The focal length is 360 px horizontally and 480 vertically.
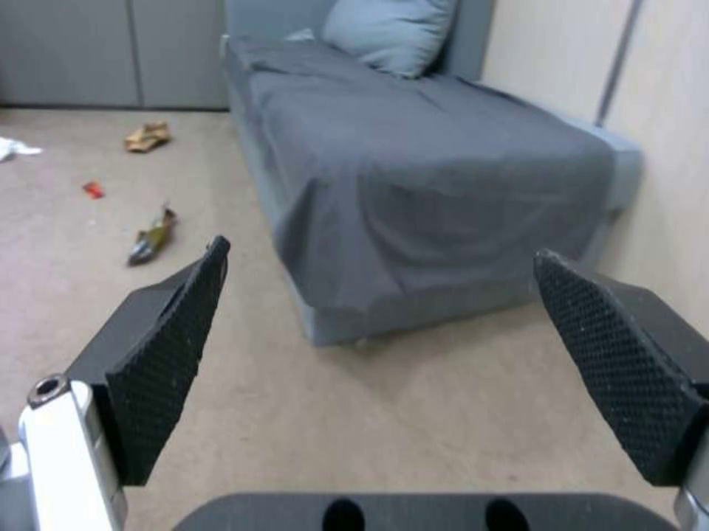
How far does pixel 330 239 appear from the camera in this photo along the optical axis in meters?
0.543

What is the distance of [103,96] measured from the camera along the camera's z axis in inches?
61.83

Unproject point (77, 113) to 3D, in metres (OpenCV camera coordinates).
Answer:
(-1.183, -0.483, 1.523)

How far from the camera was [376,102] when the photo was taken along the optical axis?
30.88 inches

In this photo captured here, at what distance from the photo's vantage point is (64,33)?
4.732 ft

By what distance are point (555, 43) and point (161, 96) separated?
62.63 inches

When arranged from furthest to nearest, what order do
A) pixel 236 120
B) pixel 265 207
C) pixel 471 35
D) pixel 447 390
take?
pixel 236 120, pixel 471 35, pixel 265 207, pixel 447 390

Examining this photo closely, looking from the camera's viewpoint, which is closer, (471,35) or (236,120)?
(471,35)

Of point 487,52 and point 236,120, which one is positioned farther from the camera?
point 236,120

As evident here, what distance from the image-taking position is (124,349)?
0.263ft

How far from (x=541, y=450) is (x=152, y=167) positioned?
1261 millimetres

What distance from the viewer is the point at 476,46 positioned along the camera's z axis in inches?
47.66

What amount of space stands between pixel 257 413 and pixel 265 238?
0.454 meters

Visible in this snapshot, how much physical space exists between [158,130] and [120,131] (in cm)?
20.1

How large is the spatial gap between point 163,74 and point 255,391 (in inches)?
58.24

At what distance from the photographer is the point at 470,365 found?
2.307 feet

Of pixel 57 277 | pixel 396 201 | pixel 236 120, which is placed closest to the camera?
pixel 396 201

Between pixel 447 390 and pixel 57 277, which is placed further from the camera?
pixel 57 277

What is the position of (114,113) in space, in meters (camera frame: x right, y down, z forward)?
(-1.062, -0.498, 1.571)

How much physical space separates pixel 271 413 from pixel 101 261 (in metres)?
0.537

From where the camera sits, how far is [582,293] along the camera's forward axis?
0.099 metres

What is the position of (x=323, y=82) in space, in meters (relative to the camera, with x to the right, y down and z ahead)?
(-0.080, -0.323, 0.854)

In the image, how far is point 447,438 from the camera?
0.580m
